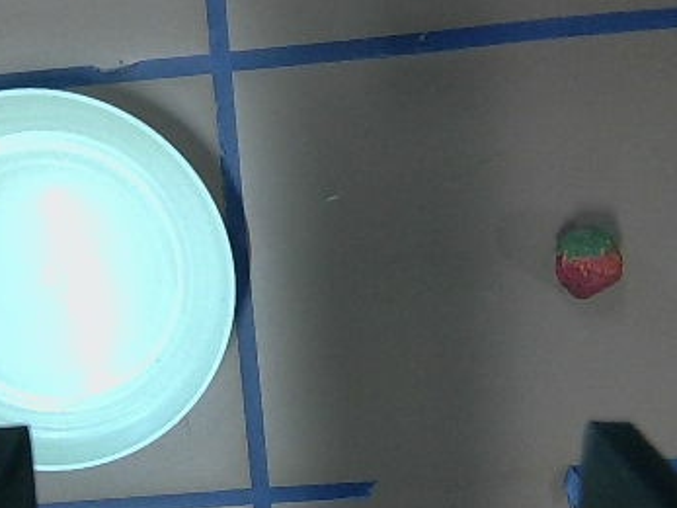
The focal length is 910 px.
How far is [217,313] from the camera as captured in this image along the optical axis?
456 millimetres

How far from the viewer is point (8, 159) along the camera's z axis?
1.437ft

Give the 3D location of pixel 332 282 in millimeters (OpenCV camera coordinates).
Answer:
(-3, 15, 475)

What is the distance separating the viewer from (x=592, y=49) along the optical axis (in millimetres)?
455

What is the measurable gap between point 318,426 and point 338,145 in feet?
0.50

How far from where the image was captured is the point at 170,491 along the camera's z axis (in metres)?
0.50

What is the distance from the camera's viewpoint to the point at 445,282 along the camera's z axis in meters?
0.48

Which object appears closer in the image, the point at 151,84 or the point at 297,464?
the point at 151,84

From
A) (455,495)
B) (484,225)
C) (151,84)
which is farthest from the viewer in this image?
(455,495)

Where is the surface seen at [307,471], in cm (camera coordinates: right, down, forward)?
(-1.7, 11.8, 50.2)

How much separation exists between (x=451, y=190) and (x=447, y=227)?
0.02 m

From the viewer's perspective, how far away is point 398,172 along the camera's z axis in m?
0.46

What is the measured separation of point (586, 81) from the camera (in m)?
0.46

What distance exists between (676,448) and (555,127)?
188 millimetres

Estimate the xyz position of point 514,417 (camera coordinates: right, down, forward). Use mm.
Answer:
(93, 87, 502)

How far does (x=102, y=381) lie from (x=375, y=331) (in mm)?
146

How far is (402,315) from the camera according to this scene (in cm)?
48.3

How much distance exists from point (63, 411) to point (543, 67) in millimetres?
301

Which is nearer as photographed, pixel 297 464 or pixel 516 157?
pixel 516 157

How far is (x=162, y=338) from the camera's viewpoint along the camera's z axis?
46.8cm

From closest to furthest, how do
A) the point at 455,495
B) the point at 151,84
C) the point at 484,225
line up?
the point at 151,84 < the point at 484,225 < the point at 455,495

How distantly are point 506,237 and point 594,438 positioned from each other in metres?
0.34

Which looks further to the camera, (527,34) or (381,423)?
(381,423)
